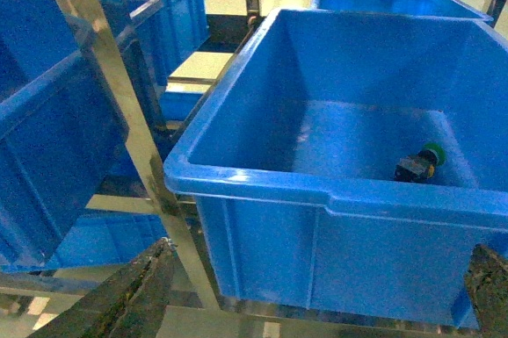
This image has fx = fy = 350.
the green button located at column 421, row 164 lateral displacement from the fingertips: 17.1 cm right
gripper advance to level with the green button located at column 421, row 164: 35.1 cm
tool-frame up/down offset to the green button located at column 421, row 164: 16.3 cm down
